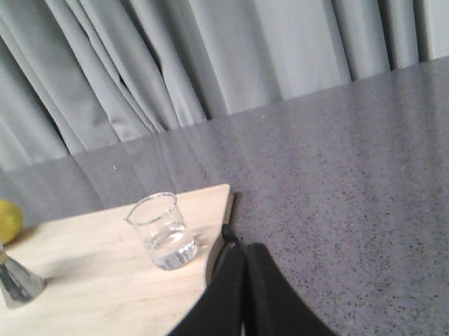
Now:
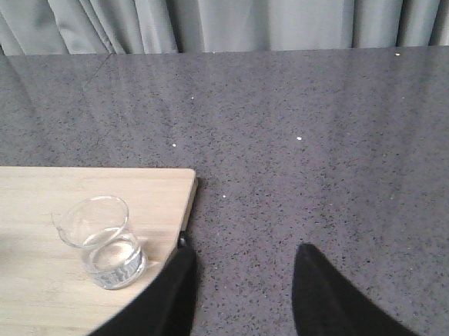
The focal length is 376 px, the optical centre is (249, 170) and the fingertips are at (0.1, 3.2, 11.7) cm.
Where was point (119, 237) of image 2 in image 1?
[173, 229]
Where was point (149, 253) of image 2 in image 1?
[199, 241]
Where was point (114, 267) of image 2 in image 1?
[173, 250]
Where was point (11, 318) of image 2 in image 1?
[96, 303]
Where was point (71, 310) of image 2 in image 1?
[141, 288]
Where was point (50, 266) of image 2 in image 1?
[122, 266]
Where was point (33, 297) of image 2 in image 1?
[111, 287]
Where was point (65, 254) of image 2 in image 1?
[132, 257]
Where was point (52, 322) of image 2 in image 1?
[128, 299]
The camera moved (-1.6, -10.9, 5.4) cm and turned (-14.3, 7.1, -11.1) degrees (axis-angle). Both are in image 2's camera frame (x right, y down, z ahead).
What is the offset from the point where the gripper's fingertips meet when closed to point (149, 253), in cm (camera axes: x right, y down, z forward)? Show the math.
Same point in image 1: (199, 241)
Lens distortion: small
With the camera's turn undone = (199, 241) rotated by (14.3, -7.1, 11.1) degrees = (148, 132)
Disparity in y = 132 - 253 = -121 px
Pixels from centre = 132 - 170 = -38 px
Depth = (focal length * move down - pixels from centre * move ahead) / disparity = (376 * (-10.9) - (-38) * 5.4) / (-121) = (-4098.4 - (-205.2)) / (-121) = -3893.2 / (-121) = 32.2 cm
Right of the camera = (x - centre x) * depth / focal length = (149 - 249) * 32.2 / 376 = -8.6 cm
Down from the camera = (y - centre y) * depth / focal length = (253 - 170) * 32.2 / 376 = 7.1 cm
From the fingertips = (right, down, depth) - fingertips = (-8.6, 7.1, 32.2) - (0.1, 3.2, 11.7) = (-8.7, 3.9, 20.5) cm
Between the fingers? no
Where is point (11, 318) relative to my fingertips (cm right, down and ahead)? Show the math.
Same point in image 1: (96, 303)
Lens distortion: small
With the camera's turn undone = (96, 303) rotated by (14.3, -7.1, 11.1) degrees = (33, 173)
Disparity in y = 173 - 318 = -145 px
Pixels from centre = 173 - 170 = 3 px
Depth = (focal length * move down - pixels from centre * move ahead) / disparity = (376 * (-10.9) - 3 * 5.4) / (-145) = (-4098.4 - 16.2) / (-145) = -4114.6 / (-145) = 28.4 cm
Right of the camera ≈ -17.8 cm
Down from the camera ≈ 11.1 cm
From the fingertips = (right, down, depth) - fingertips = (-17.8, 11.1, 28.4) - (0.1, 3.2, 11.7) = (-17.9, 7.9, 16.7) cm
Between the fingers? no
